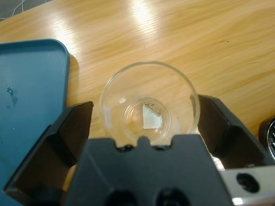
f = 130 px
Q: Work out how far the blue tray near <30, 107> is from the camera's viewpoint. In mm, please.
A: 175 millimeters
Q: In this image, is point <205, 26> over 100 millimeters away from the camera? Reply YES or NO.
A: YES
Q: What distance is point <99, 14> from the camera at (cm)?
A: 20.9 centimeters
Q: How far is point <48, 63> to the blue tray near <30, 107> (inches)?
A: 2.8 inches
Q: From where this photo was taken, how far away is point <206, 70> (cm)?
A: 18.4 centimeters
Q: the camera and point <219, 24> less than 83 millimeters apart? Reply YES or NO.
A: NO
